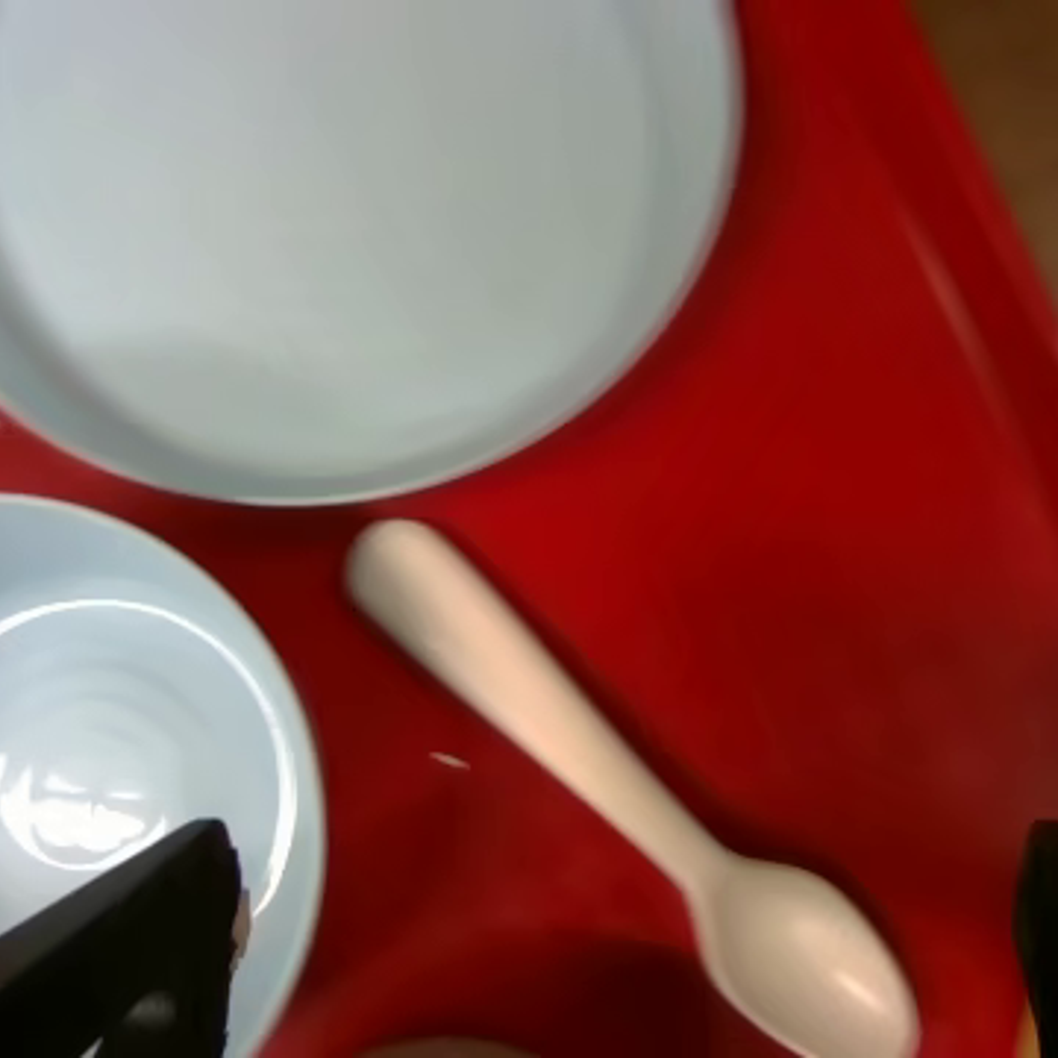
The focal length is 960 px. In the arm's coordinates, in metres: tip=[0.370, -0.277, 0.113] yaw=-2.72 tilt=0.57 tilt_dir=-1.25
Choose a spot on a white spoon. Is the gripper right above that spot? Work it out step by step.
White spoon: pixel (800, 968)
Where the gripper would land: (596, 748)
Offset right in the picture ≈ 0.045 m
Offset up in the picture ≈ -0.048 m
Picture right, in the arm's axes = (cos(yaw), sin(yaw)) = (cos(-2.72), sin(-2.72)) = (-0.912, -0.409)
Picture up, in the arm's axes = (-sin(yaw), cos(yaw)) = (0.409, -0.912)
Move = offset right * picture right + offset up * picture up = 0.045 * (-0.912, -0.409) + (-0.048) * (0.409, -0.912) = (-0.061, 0.025) m
New position = tip + move = (0.370, -0.277) + (-0.061, 0.025) = (0.309, -0.252) m
Length of the move = sqrt((-0.061)^2 + 0.025^2) = 0.066 m
Lined up (within 0.02 m)? 0.066 >= 0.02, so no
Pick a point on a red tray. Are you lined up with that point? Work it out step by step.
Red tray: pixel (827, 548)
Where the gripper would land: (596, 748)
Offset right in the picture ≈ 0.053 m
Offset up in the picture ≈ 0.045 m
Picture right, in the arm's axes = (cos(yaw), sin(yaw)) = (cos(-2.72), sin(-2.72)) = (-0.912, -0.409)
Picture up, in the arm's axes = (-sin(yaw), cos(yaw)) = (0.409, -0.912)
Move = offset right * picture right + offset up * picture up = 0.053 * (-0.912, -0.409) + 0.045 * (0.409, -0.912) = (-0.030, -0.063) m
New position = tip + move = (0.370, -0.277) + (-0.030, -0.063) = (0.340, -0.340) m
Length of the move = sqrt((-0.030)^2 + (-0.063)^2) = 0.070 m
Lined up (within 0.02 m)? 0.070 >= 0.02, so no
